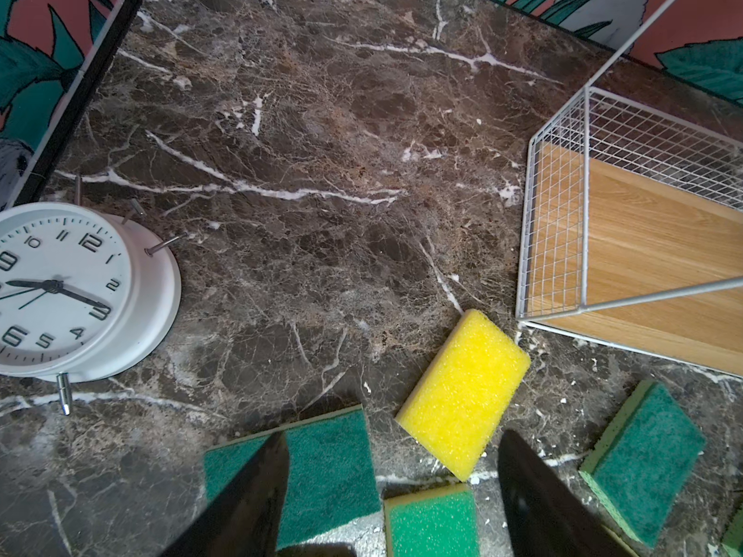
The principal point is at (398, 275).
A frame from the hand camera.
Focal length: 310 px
**Question:** What are the components, in mm, of the vector that starts at the fingertips and ends at the white alarm clock? Use camera axes x right, y down, z forward.
**Answer:** (-205, -35, 105)

